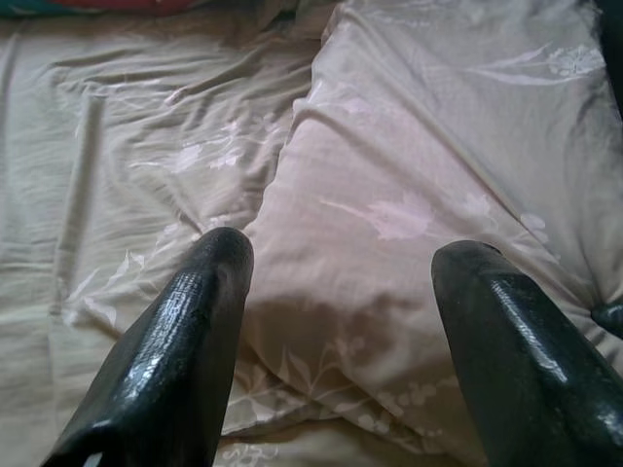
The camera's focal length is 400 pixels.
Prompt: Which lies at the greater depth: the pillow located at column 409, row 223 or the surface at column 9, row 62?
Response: The surface at column 9, row 62.

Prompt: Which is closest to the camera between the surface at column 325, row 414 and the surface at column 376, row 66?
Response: The surface at column 325, row 414.

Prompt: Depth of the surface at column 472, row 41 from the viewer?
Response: 492 mm.

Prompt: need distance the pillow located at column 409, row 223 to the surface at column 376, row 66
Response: 248 mm.

